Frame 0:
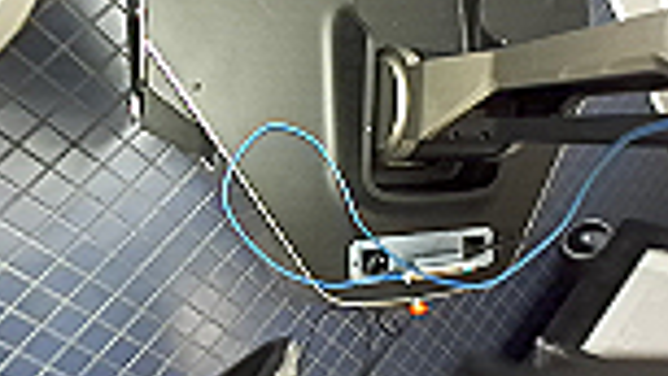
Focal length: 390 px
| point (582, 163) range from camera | 1006 mm |
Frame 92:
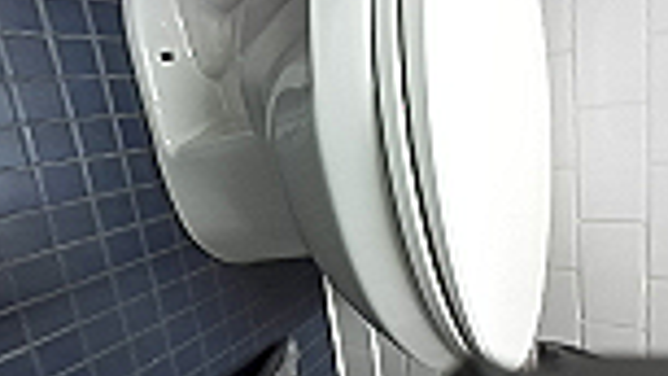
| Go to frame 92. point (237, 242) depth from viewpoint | 614 mm |
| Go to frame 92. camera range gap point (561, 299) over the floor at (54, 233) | 134 mm |
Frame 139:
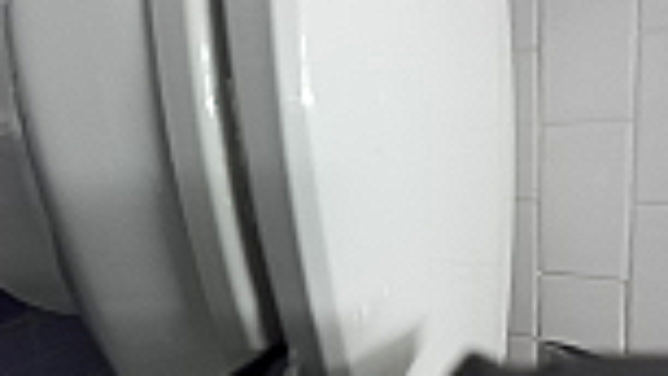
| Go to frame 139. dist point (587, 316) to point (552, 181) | 161 mm |
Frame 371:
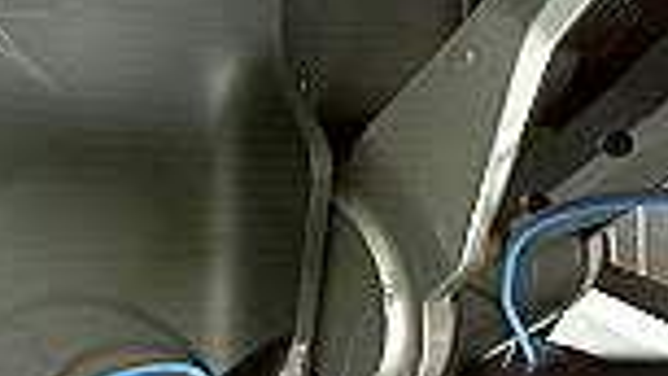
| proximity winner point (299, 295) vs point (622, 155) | Point (622, 155) |
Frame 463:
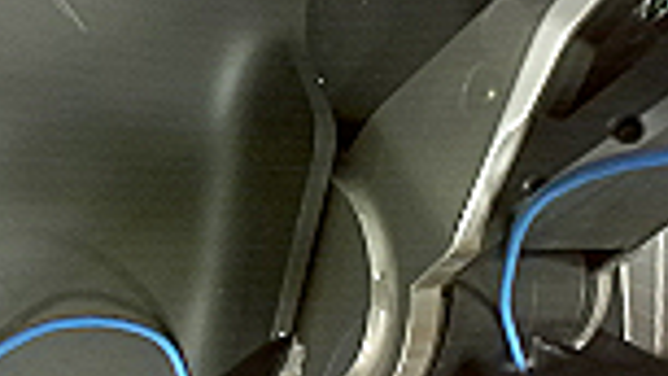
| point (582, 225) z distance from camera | 157 mm |
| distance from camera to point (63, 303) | 165 mm |
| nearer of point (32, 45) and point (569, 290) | Point (32, 45) |
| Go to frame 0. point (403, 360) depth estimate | 915 mm |
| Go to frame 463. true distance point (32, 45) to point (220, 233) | 104 mm |
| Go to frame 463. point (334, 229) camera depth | 177 mm |
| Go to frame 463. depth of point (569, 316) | 204 mm |
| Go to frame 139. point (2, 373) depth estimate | 426 mm |
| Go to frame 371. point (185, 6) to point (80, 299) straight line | 132 mm |
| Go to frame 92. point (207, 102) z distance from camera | 634 mm |
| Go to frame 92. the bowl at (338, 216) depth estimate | 316 mm |
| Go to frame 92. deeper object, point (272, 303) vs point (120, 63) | Point (272, 303) |
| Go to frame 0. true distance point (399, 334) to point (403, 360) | 73 mm |
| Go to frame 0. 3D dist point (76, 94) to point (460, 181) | 593 mm |
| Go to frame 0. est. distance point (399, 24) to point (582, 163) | 763 mm |
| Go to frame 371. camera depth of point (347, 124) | 258 mm |
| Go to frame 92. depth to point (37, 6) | 502 mm |
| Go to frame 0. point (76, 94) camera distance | 615 mm |
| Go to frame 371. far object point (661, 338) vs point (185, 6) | Point (661, 338) |
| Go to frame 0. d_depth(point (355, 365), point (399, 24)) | 369 mm |
